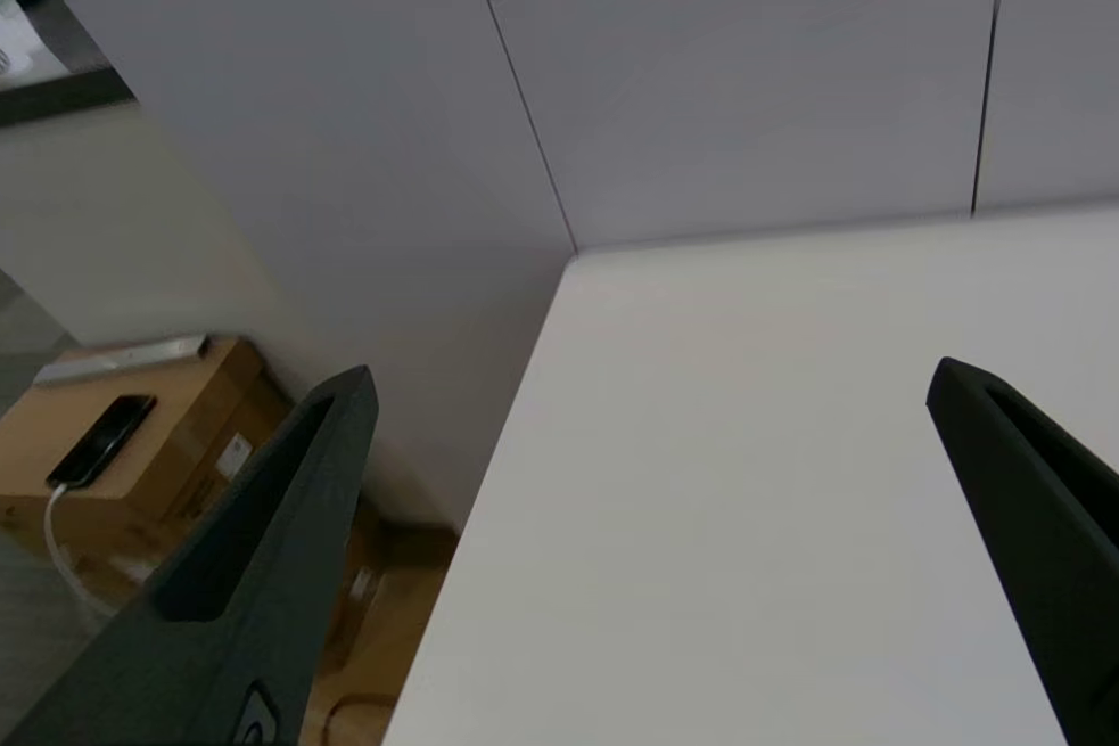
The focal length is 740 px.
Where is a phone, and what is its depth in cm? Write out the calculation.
Pixel: (129, 408)
Endpoints: (65, 484), (142, 395)
Size in the image = √((142 - 65)² + (484 - 395)²) = 118 px
Real size ≈ 15.9 cm
Depth = focal length · real size / size in the image = 740 · 15.9 / 118 = 99.7 cm
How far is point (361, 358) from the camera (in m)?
1.05
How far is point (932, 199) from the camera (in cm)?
67.7
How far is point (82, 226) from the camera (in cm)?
103.0
